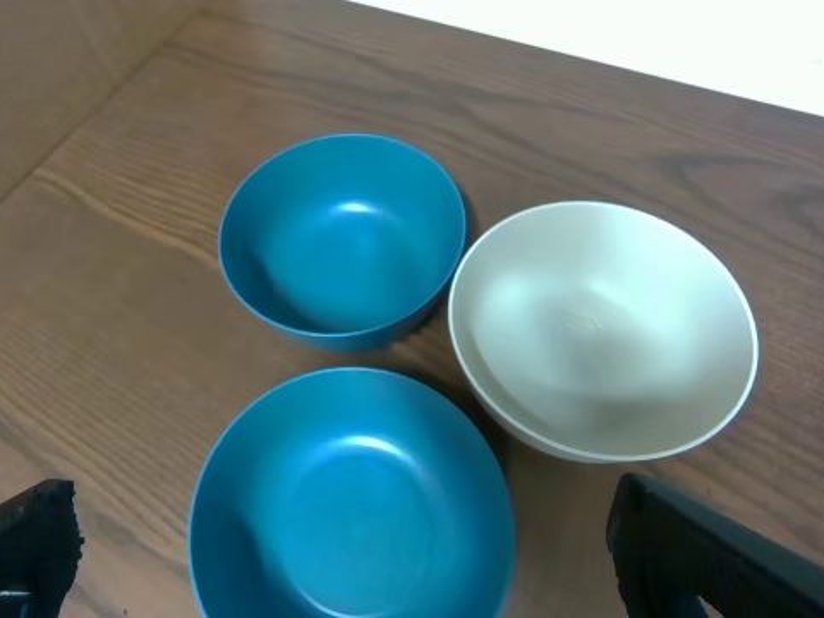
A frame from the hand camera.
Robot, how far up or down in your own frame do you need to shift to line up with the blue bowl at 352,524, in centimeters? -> down: 19.6
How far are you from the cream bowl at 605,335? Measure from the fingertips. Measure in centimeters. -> 34.4
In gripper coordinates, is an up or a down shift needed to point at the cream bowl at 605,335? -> down
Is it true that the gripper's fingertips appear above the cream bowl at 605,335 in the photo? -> no
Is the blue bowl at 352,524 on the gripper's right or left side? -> right
